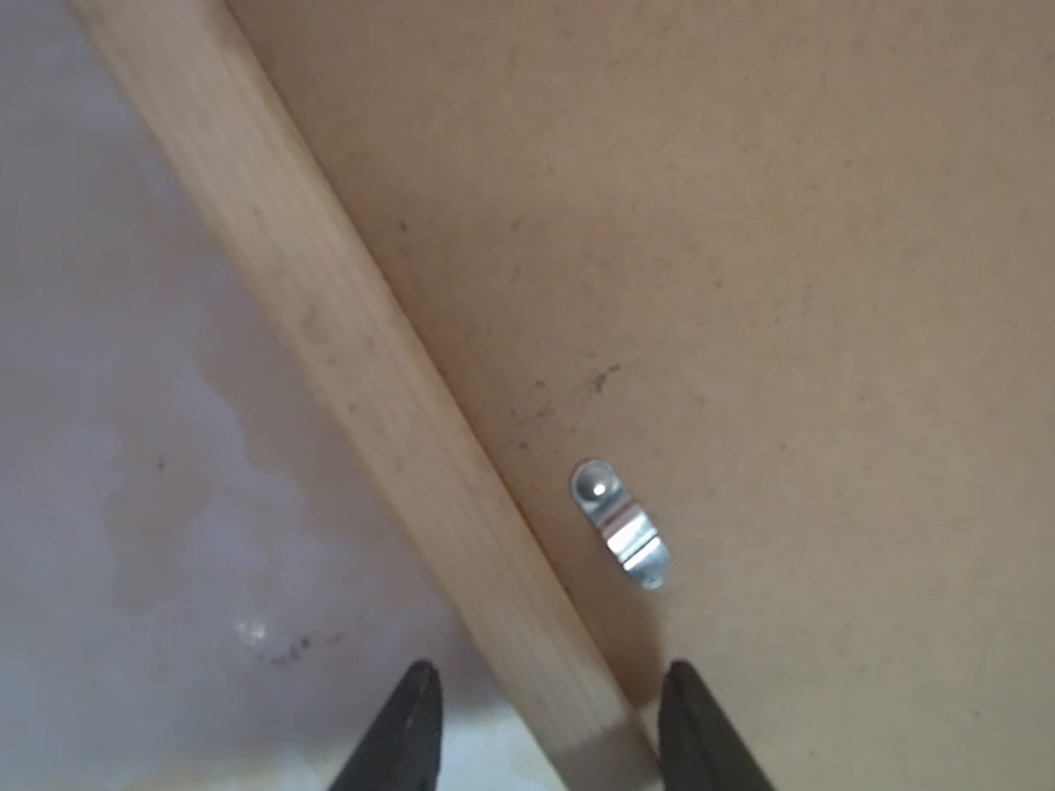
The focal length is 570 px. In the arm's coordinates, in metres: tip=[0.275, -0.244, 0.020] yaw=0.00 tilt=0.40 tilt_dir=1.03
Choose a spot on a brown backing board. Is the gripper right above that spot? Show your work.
Brown backing board: pixel (856, 213)
Going straight down, the gripper lands at: (543, 700)
Error right in the image ≈ 0.059 m
Error up in the image ≈ 0.075 m
Image right, in the arm's axes = (cos(yaw), sin(yaw)) = (cos(0.00), sin(0.00)) = (1.000, 0.000)
Image up, in the arm's axes = (-sin(yaw), cos(yaw)) = (0.000, 1.000)
Move = error right × image right + error up × image up = 0.059 × (1.000, 0.000) + 0.075 × (0.000, 1.000) = (0.059, 0.075) m
Target = tip + move = (0.275, -0.244) + (0.059, 0.075) = (0.334, -0.169) m
Length of the move = √(0.059² + 0.075²) = 0.095 m
Lined up (within 0.02 m)? 0.095 ≥ 0.02, so no
